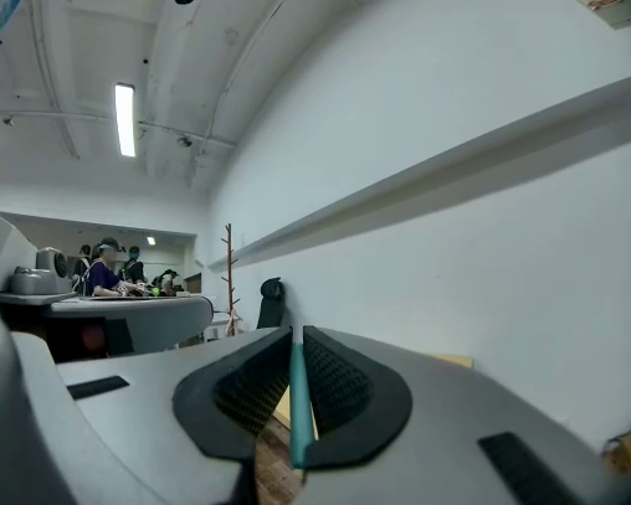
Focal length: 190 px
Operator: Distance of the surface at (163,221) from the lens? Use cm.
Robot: About 289.4cm.
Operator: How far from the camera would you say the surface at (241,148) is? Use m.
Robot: The depth is 2.125m.
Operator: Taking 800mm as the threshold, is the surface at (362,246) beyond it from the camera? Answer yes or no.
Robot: yes
